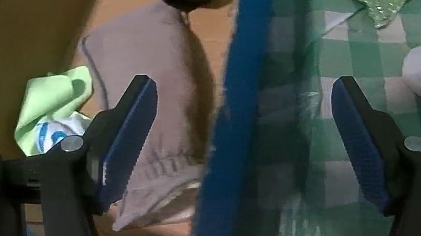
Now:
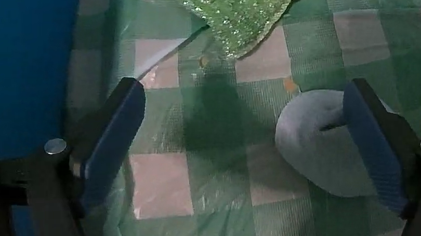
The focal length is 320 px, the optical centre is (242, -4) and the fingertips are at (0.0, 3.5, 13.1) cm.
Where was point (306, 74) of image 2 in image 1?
[413, 42]
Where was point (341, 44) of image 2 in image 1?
out of view
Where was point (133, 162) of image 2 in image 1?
[323, 82]
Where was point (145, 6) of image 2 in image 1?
out of view
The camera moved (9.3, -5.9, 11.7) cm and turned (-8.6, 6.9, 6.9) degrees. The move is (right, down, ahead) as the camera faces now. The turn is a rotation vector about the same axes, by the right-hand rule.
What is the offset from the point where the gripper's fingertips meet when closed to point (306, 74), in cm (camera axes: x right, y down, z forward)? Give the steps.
Same point in image 1: (413, 42)
Lens distortion: large, but it has little effect on this depth
With the camera's turn undone = (413, 42) rotated by (8.6, -6.9, -6.9) degrees = (367, -25)
Disparity in y = -25 - 74 = -99 px
Pixels from centre = -25 - (-4) = -21 px
Depth = (focal length × move down - pixels from centre × move ahead) / disparity = (320 × (-5.9) - (-21) × 11.7) / (-99) = (-1888 - (-245.7)) / (-99) = -1642.3 / (-99) = 16.6 cm
Right of the camera ≈ 3.5 cm
Down from the camera ≈ 4.2 cm
Offset = (right, down, depth) - fingertips = (3.5, 4.2, 16.6) - (0.0, 3.5, 13.1) = (3.5, 0.7, 3.5) cm
If I closed now, would that point be between the fingertips? no
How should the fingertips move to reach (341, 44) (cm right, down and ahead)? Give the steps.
Same point in image 1: out of view, so can't triangulate
Estimated depth ≈ 17.5 cm
Right of the camera ≈ 5.7 cm
Down from the camera ≈ 2.8 cm
Offset = (right, down, depth) - fingertips = (5.7, 2.8, 17.5) - (0.0, 3.5, 13.1) = (5.7, -0.7, 4.4) cm
If I closed now, would that point be between the fingertips? no
